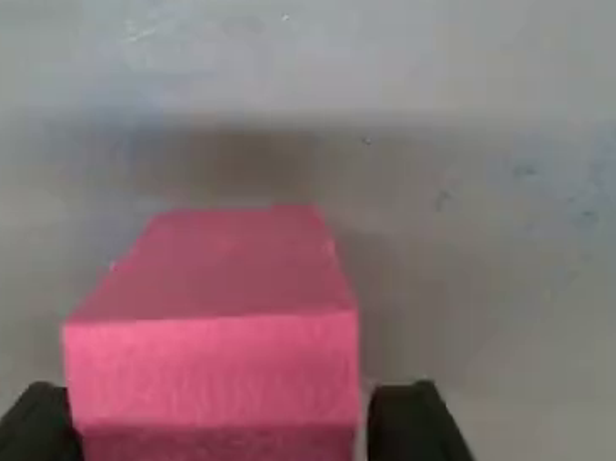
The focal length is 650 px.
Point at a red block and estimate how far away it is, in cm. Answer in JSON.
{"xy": [223, 406], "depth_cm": 11.6}
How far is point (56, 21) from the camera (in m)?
0.234
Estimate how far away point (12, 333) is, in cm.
25.2
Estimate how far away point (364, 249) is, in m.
0.252
